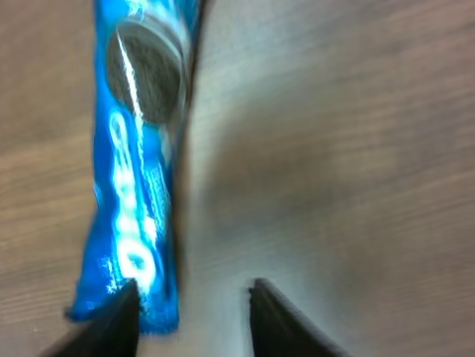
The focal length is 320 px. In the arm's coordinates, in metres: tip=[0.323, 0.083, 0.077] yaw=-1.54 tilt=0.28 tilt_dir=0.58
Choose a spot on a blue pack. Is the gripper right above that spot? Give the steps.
Blue pack: at (146, 29)
Going straight down, the gripper lands at: (216, 211)
Error right in the image ~ -0.029 m
Error up in the image ~ 0.089 m
Image right, in the arm's axes = (cos(yaw), sin(yaw)) = (cos(-1.54), sin(-1.54)) = (0.031, -1.000)
Image up, in the arm's axes = (-sin(yaw), cos(yaw)) = (1.000, 0.031)
Move = error right * image right + error up * image up = -0.029 * (0.031, -1.000) + 0.089 * (1.000, 0.031) = (0.088, 0.032) m
New position = tip + move = (0.323, 0.083) + (0.088, 0.032) = (0.411, 0.115) m
Distance to move = sqrt(0.088**2 + 0.032**2) = 0.094 m
Lined up (within 0.02 m)? 0.094 >= 0.02, so no
